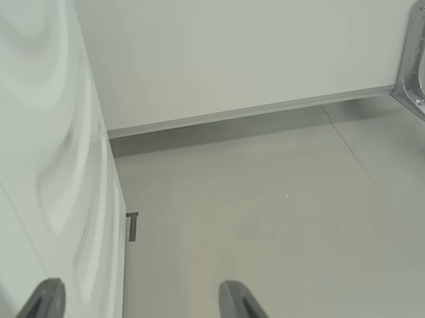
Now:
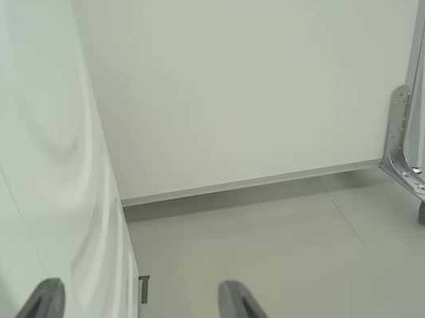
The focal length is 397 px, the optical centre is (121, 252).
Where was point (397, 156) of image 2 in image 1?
[411, 83]
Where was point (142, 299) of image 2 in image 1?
[129, 237]
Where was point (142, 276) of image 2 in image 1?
[131, 213]
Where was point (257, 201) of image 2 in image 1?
[256, 134]
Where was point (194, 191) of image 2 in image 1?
[188, 121]
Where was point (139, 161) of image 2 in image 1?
[127, 84]
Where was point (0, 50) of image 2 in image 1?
out of view
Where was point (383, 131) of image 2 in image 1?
[398, 52]
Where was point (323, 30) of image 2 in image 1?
out of view
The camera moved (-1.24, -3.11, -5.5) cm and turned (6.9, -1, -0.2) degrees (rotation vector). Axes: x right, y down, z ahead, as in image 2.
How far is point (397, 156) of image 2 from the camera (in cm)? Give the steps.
In image 1: (411, 83)
Lens distortion: too large to triangulate
Depth ~ 82.1 cm
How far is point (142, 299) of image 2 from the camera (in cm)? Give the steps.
In image 1: (129, 237)
Lens distortion: small
With the camera's turn undone = (129, 237) rotated by (-6.9, 1, 0.2) degrees = (136, 285)
Disparity in y = 285 - 299 = -14 px
Pixels from centre = 285 - 252 = 33 px
Depth = (focal length * move down - pixels from centre * move ahead) / disparity = (397 * (-3.11) - 33 * (-5.5)) / (-14) = (-1234.67 - (-181.5)) / (-14) = -1053.17 / (-14) = 75.2 cm
